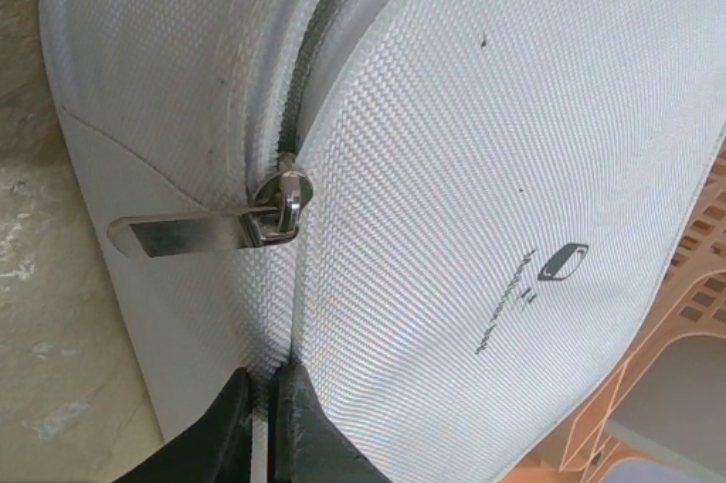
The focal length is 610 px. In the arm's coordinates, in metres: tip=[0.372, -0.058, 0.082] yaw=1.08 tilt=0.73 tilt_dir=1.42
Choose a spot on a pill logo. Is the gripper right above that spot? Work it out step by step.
Pill logo: at (560, 261)
Where the gripper would land: (125, 248)
Offset right in the picture ≈ 0.104 m
Offset up in the picture ≈ -0.002 m
Picture right, in the arm's axes = (cos(yaw), sin(yaw)) = (cos(1.08), sin(1.08)) = (0.471, 0.882)
Picture up, in the arm's axes = (-sin(yaw), cos(yaw)) = (-0.882, 0.471)
Move = offset right × picture right + offset up × picture up = 0.104 × (0.471, 0.882) + (-0.002) × (-0.882, 0.471) = (0.051, 0.091) m
Target = tip + move = (0.372, -0.058) + (0.051, 0.091) = (0.423, 0.033) m
Length of the move = √(0.051² + 0.091²) = 0.104 m
Lined up (within 0.02 m)? 0.104 ≥ 0.02, so no
